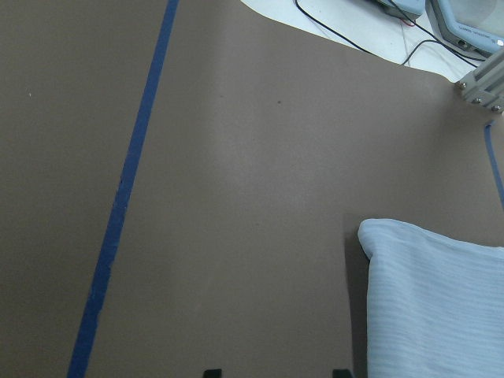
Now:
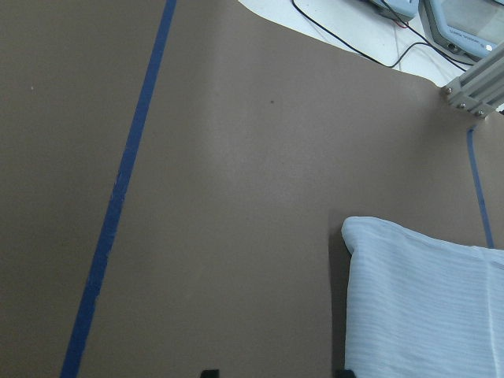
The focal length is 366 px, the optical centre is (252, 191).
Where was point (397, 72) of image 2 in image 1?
[408, 69]
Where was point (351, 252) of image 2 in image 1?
[369, 257]
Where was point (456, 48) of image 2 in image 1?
[466, 44]
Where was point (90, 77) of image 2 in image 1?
[90, 82]
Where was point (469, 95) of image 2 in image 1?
[485, 90]
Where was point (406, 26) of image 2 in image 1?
[414, 24]
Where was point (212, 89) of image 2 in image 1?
[216, 91]
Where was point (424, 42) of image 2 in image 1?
[433, 39]
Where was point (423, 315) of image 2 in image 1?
[449, 322]
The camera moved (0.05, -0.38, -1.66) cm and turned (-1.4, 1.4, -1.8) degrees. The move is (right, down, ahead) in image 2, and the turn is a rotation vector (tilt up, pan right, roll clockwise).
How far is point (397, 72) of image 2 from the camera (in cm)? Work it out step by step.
In image 1: (408, 69)
Lens distortion: small
Without the rotation = (408, 69) rotated by (1.4, -1.4, 1.8) degrees = (403, 65)
Shift in y = 65 - 72 = -7 px, too small to triangulate
Estimated depth: about 47.9 cm
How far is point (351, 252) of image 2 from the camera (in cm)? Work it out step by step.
In image 1: (369, 257)
Lens distortion: small
Without the rotation = (369, 257) rotated by (1.4, -1.4, 1.8) degrees = (357, 251)
Shift in x = 357 - 351 = 6 px, too small to triangulate
Estimated depth: about 33.5 cm
